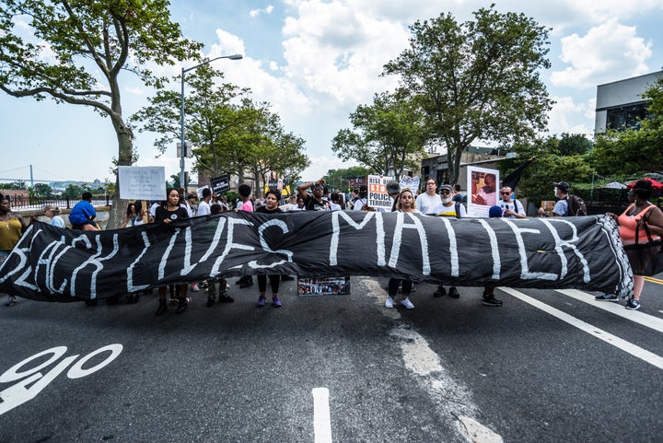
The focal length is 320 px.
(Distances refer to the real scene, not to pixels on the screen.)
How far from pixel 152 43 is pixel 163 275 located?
410 inches

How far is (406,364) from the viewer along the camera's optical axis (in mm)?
3000

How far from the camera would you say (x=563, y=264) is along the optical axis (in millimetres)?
3898

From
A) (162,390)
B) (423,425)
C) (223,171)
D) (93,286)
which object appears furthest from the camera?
(223,171)

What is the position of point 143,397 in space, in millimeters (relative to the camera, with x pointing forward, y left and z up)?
(2539, 1477, -1380)

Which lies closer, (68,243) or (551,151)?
(68,243)

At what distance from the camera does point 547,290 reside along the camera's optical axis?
567cm

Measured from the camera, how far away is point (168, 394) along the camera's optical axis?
2568 mm

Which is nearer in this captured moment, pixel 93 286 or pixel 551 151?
pixel 93 286

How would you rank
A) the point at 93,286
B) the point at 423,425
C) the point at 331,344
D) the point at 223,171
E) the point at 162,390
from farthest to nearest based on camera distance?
the point at 223,171 > the point at 93,286 > the point at 331,344 > the point at 162,390 > the point at 423,425

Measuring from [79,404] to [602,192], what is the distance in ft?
83.3

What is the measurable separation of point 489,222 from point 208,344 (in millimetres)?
3727

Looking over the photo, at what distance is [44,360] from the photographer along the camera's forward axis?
10.4 ft

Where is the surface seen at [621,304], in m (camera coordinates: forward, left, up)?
(4.72, -4.22, -1.21)

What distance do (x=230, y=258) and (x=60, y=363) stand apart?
185 centimetres

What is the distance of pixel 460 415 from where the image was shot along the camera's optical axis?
2283 mm

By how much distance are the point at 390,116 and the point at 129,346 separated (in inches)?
1250

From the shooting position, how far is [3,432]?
7.22ft

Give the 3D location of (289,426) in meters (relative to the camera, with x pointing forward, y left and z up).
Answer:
(2.18, 0.28, -1.39)

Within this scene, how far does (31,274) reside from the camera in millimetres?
4367

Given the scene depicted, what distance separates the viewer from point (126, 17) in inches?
397

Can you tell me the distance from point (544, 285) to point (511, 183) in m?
4.56

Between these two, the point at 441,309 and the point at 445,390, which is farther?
the point at 441,309
